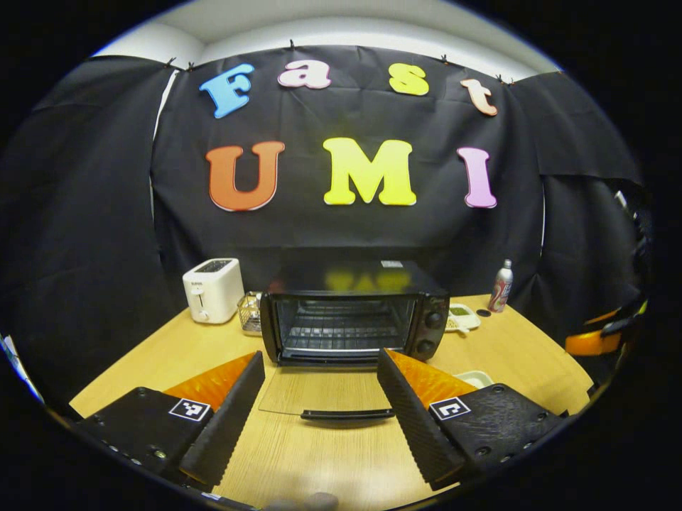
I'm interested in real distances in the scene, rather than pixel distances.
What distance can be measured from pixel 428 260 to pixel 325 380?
587 mm

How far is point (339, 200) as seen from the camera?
74.0cm

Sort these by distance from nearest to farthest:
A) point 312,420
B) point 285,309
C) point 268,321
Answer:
point 312,420 → point 268,321 → point 285,309

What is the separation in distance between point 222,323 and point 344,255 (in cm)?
45.0

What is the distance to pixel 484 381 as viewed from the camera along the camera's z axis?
29.8cm

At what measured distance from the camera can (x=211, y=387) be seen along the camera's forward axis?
0.081m

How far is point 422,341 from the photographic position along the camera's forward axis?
0.356 meters

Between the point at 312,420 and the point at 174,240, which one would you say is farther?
the point at 174,240

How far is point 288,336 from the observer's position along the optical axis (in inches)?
16.87

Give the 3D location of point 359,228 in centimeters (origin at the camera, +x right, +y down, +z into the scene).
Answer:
(6.1, -10.3, 74.8)

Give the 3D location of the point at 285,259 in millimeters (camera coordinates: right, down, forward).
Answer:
(-187, 15, 745)

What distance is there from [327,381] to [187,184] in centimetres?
83.7

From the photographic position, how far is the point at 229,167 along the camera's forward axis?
27.08 inches

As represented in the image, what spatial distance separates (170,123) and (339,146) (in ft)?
2.320

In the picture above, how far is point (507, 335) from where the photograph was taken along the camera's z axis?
1.435ft

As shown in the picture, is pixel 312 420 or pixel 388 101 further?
pixel 388 101

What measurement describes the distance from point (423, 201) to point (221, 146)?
774mm

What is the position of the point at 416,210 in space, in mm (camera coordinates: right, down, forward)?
(265, -178, 747)

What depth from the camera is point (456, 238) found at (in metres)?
0.760

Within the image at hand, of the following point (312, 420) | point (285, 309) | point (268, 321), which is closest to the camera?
point (312, 420)

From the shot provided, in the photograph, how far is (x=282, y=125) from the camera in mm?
689

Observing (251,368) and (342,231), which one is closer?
(251,368)

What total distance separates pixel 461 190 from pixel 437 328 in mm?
640
